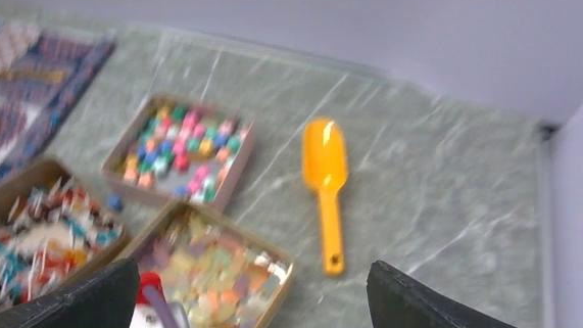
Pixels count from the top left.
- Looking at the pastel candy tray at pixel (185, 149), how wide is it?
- roughly 18.6 centimetres
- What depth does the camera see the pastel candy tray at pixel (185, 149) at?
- roughly 60.9 centimetres
